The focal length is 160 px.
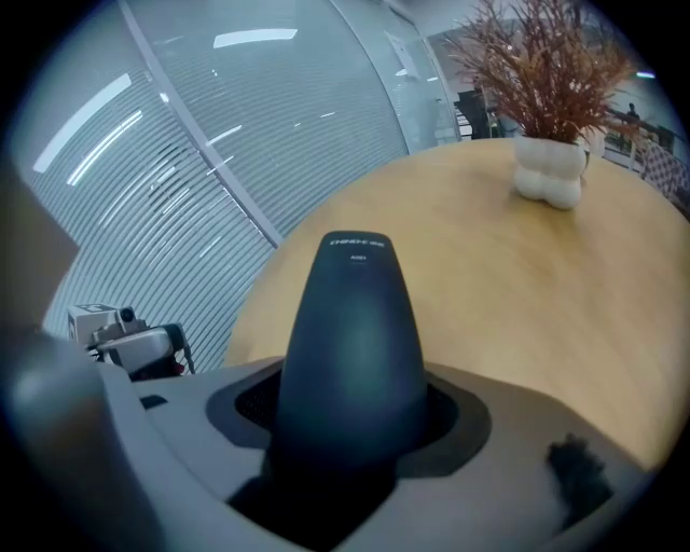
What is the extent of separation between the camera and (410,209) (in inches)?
9.32

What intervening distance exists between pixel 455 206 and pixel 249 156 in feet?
1.977

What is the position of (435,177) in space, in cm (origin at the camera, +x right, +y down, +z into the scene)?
(18.3, -20.1, 28.3)

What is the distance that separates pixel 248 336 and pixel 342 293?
0.668ft

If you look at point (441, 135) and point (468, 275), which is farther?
point (441, 135)

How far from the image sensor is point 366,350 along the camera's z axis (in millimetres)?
64

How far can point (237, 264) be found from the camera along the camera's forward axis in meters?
0.478

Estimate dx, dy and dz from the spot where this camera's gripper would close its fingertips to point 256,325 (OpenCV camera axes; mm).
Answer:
(-126, 21, 110)

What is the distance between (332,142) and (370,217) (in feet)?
1.956

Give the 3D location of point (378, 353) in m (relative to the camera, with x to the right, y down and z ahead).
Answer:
(0.014, 0.033, 0.064)

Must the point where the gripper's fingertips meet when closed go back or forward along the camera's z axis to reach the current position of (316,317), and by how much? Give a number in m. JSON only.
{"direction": "back", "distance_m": 0.034}

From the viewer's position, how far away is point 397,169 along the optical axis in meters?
0.427

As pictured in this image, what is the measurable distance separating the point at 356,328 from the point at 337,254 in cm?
4.8

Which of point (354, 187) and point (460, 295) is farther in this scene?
point (354, 187)

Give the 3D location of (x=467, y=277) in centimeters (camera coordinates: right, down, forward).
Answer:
(10.4, 0.3, 12.1)

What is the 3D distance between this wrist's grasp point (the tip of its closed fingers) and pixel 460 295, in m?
0.105

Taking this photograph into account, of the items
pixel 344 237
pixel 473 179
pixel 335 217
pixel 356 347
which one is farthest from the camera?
pixel 335 217

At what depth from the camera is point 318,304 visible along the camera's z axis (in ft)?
0.256

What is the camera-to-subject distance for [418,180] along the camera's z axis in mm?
304

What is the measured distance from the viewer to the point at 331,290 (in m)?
0.082

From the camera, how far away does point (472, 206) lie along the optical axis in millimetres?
175

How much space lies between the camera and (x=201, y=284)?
0.404m

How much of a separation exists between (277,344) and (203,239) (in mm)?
456

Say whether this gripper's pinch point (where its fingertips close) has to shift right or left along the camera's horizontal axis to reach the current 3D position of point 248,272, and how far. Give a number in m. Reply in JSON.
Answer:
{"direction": "left", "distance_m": 0.326}

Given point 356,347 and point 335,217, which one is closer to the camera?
point 356,347

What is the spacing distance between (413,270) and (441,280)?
3.1 cm

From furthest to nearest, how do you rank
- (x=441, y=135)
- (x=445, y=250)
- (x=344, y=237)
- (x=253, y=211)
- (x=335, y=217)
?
(x=441, y=135)
(x=253, y=211)
(x=335, y=217)
(x=445, y=250)
(x=344, y=237)
